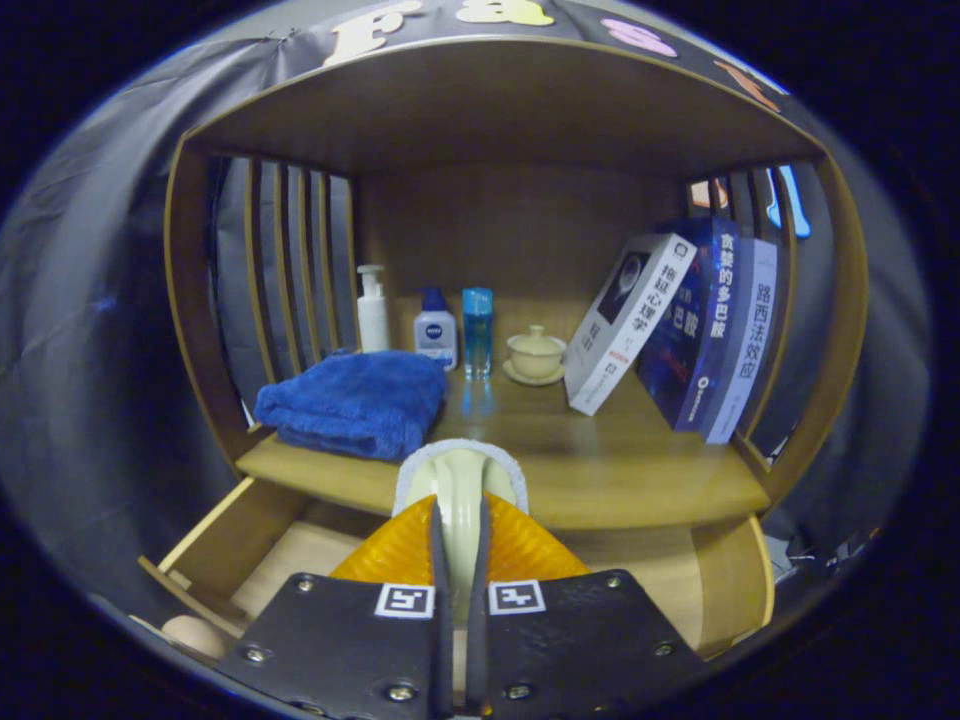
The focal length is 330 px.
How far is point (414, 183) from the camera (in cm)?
43.0
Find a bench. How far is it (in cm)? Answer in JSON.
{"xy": [613, 470], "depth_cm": 26.9}
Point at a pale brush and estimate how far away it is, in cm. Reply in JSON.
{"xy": [461, 478], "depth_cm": 13.9}
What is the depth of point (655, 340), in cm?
39.2
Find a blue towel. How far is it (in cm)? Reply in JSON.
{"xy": [358, 400], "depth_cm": 28.8}
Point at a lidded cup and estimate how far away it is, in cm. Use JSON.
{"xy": [535, 355], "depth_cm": 40.5}
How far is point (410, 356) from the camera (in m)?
0.39
